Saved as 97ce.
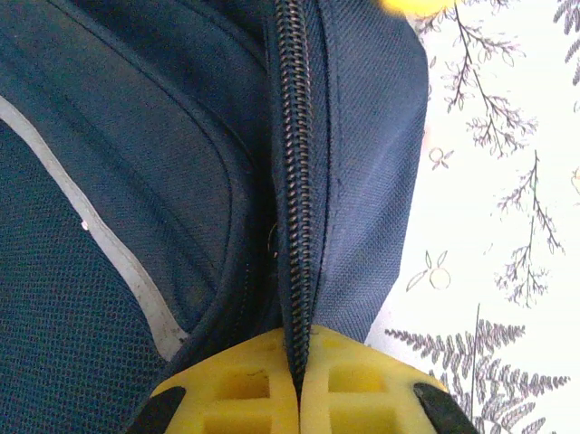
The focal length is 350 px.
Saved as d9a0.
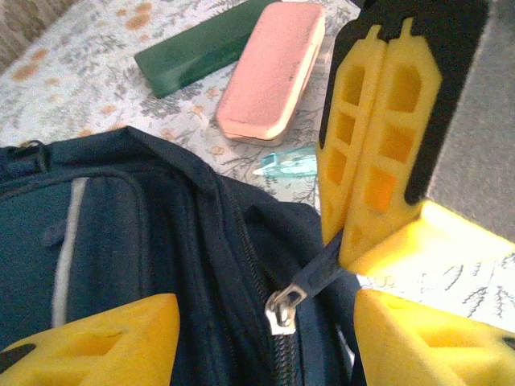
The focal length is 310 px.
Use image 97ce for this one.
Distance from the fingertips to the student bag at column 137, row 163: 79 mm.
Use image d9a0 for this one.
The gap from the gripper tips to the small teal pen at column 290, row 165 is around 181 mm.
